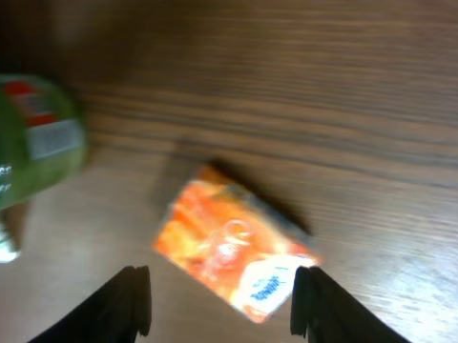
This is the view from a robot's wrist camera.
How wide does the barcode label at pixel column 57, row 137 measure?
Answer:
15 mm.
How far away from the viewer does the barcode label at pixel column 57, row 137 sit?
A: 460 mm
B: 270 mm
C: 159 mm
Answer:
C
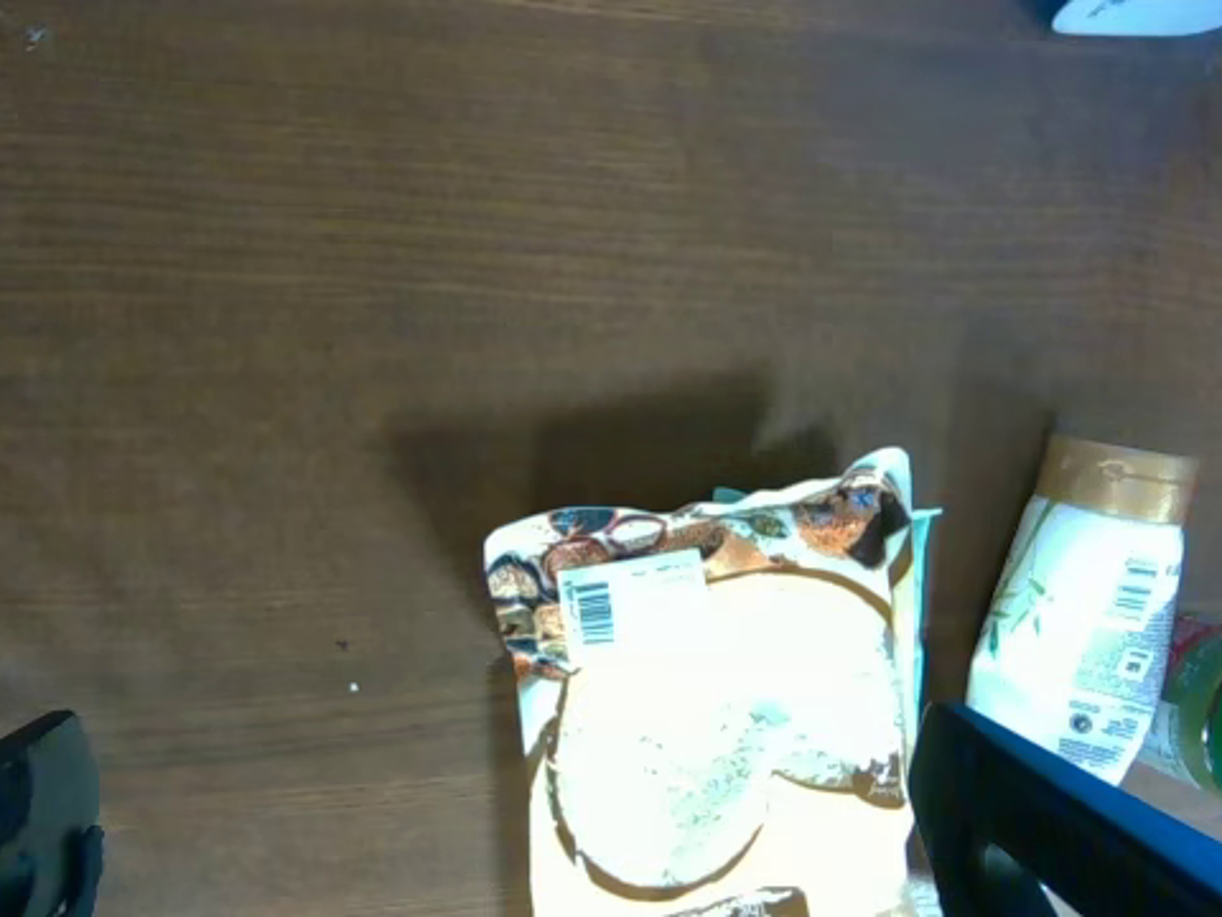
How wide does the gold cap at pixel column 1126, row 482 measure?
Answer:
25 mm.
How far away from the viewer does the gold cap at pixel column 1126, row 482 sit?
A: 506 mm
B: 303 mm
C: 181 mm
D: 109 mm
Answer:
B
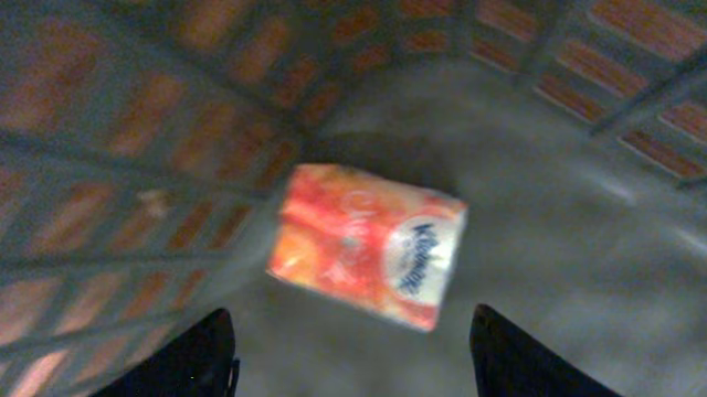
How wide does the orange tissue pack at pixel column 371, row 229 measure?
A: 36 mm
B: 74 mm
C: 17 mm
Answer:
B
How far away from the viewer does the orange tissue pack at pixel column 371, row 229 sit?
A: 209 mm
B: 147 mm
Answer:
B
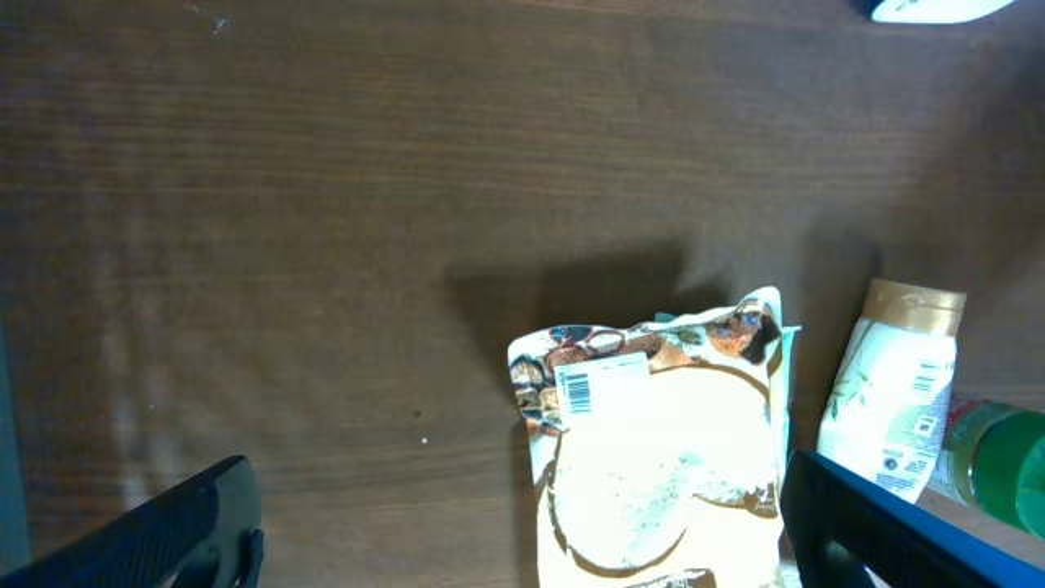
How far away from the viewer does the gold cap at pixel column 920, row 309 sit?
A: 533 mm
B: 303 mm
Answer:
B
